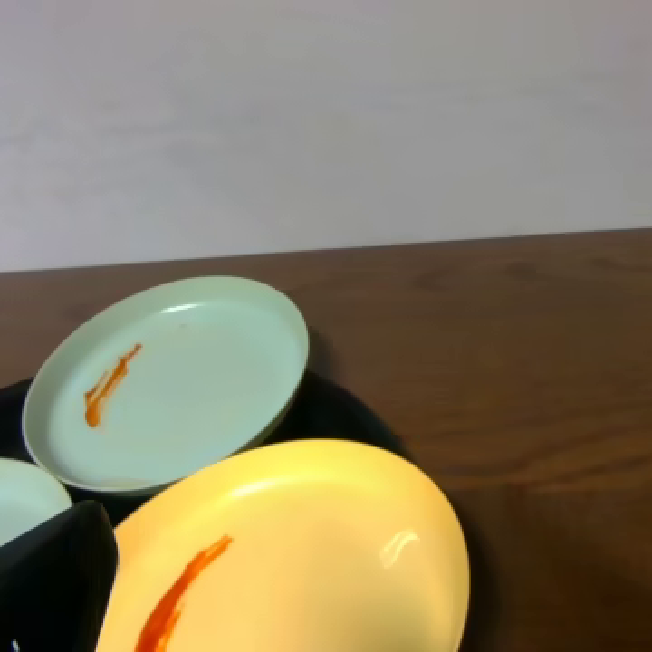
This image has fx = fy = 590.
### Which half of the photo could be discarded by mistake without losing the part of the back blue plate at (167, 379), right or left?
right

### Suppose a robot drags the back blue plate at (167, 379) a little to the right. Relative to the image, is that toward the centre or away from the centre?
toward the centre

